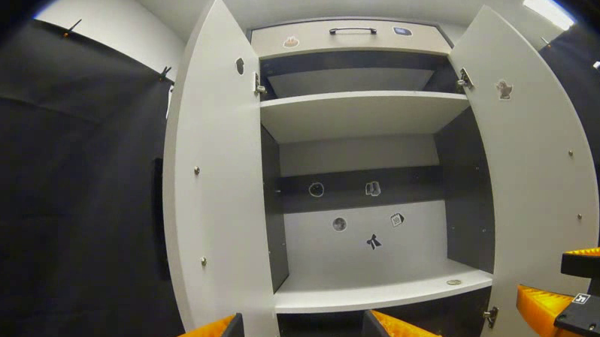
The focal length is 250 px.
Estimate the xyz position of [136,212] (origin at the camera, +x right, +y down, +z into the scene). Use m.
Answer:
(-0.577, 0.142, 0.691)

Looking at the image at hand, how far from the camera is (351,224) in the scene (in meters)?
0.64

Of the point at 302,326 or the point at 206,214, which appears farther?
the point at 302,326

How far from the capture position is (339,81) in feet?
2.06

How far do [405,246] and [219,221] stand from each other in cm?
56.5

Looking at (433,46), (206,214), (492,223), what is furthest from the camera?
(433,46)

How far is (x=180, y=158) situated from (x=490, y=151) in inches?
20.17

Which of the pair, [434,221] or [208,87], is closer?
[208,87]

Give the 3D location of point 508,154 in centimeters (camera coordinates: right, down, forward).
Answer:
(36.8, -5.4, 31.1)

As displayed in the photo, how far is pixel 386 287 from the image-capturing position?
0.41 m

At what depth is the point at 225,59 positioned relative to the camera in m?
0.30

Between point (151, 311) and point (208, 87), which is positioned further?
point (151, 311)

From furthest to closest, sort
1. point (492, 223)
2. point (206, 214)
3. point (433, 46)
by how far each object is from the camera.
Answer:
point (433, 46), point (492, 223), point (206, 214)

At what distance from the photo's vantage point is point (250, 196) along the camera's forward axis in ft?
1.18

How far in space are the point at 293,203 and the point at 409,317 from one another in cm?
51.0

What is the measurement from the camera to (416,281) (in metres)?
0.41

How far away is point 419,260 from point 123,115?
118.0 cm

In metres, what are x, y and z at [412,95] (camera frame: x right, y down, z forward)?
(0.223, -0.180, 0.435)

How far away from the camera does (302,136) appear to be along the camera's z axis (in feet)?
2.16

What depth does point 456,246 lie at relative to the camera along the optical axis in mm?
520

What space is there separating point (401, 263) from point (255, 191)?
494 millimetres

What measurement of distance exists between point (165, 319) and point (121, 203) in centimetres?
49.9

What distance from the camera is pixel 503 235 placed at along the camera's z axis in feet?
1.05
